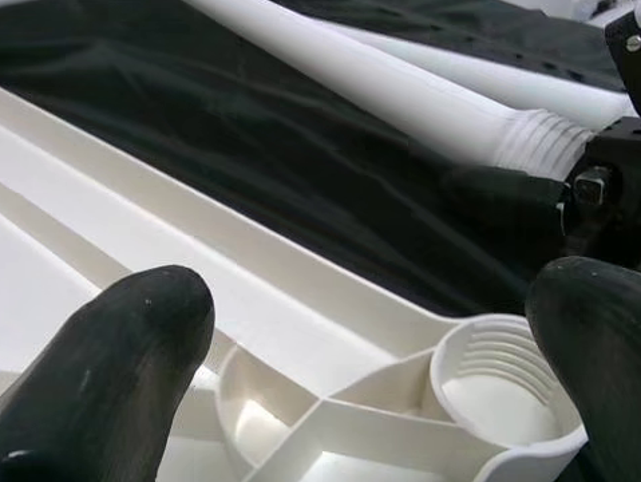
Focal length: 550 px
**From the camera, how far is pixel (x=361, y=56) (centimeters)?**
About 33.0 cm.

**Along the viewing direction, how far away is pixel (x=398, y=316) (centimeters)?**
About 19.9 cm.

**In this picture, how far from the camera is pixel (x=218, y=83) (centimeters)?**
About 38.9 cm.

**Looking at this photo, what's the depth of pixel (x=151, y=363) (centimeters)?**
About 7.4 cm.

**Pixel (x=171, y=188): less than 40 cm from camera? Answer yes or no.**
Yes.

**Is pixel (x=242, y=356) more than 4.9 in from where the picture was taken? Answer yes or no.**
Yes.

